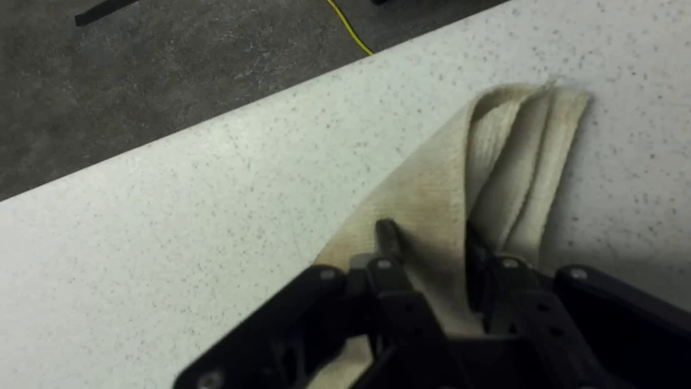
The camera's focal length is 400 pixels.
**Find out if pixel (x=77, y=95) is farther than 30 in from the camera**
Yes

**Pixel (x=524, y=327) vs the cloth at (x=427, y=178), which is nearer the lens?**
Going with pixel (x=524, y=327).

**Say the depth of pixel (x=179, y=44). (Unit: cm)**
135.5 cm, roughly.

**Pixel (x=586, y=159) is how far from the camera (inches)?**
Somewhere near 6.1 in.

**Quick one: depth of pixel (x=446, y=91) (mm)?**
The depth is 170 mm.

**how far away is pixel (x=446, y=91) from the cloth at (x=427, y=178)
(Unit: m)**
Somewhere around 0.044 m.

